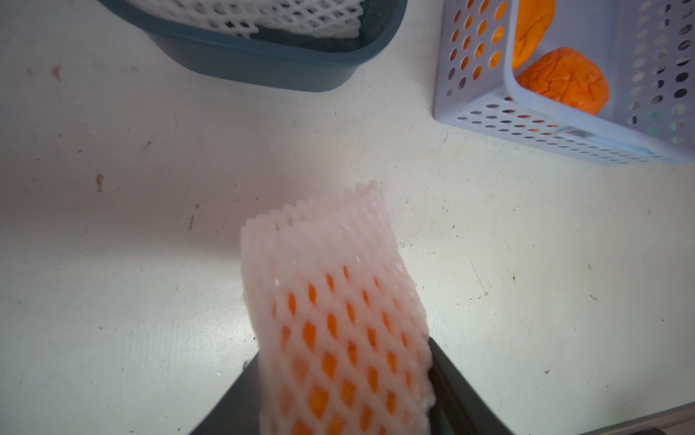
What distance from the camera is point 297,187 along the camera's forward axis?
18.4 cm

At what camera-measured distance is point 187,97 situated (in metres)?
0.163

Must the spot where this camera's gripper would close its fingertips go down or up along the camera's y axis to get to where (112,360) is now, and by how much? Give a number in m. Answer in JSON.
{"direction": "down", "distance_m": 0.037}

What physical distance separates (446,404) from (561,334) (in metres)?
0.297

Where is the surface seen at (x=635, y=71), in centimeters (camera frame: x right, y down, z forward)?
(31.7, -14.7, 26.7)

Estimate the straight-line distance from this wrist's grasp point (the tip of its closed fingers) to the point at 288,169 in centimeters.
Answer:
12.7

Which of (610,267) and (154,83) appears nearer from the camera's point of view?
(154,83)

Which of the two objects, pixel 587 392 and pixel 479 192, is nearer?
pixel 479 192

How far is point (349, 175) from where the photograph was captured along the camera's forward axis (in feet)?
0.641

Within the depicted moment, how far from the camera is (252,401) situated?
0.066 meters

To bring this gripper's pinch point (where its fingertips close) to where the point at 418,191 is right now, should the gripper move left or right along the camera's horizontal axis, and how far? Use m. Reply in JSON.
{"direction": "right", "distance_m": 0.061}

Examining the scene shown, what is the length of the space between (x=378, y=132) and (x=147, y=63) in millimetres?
164

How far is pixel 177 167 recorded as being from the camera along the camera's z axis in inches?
6.37

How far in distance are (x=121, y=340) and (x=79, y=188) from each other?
3.65 inches

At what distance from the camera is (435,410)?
0.250ft

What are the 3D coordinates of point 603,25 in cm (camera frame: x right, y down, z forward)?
(28.3, -19.6, 26.9)

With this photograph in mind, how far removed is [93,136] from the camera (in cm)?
14.9

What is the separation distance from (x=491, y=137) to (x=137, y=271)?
30.4cm

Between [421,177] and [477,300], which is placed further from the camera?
[477,300]

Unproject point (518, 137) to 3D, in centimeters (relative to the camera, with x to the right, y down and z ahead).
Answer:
(15.8, -6.6, 22.5)

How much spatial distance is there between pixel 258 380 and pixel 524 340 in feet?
0.944

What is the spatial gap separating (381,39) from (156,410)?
25.9cm

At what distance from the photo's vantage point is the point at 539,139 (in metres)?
0.219

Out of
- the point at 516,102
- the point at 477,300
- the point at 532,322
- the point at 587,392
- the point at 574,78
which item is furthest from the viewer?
the point at 587,392

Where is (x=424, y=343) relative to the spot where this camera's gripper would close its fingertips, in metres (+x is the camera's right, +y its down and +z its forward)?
(0.024, -0.012, -0.019)

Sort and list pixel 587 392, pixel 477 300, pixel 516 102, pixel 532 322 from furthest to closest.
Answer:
pixel 587 392 > pixel 532 322 > pixel 477 300 > pixel 516 102

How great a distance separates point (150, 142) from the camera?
15.7cm
